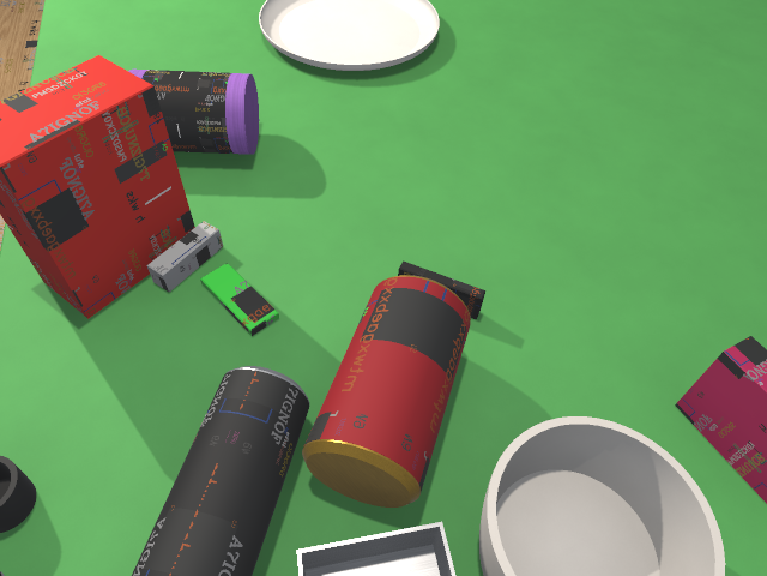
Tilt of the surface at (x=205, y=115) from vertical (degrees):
32
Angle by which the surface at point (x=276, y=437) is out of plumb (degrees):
43
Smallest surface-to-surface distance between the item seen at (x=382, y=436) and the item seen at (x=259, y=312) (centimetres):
6.6
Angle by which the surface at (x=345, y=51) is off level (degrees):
0
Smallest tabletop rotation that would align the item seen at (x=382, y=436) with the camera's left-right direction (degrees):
72
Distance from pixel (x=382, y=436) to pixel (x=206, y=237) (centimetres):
22.0
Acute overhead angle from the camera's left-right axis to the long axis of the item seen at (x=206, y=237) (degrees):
56
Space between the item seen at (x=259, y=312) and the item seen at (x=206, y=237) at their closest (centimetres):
1.3
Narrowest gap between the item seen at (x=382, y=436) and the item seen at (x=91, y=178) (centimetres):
15.5
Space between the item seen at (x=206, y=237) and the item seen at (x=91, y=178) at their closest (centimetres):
0.6
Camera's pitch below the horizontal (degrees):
51
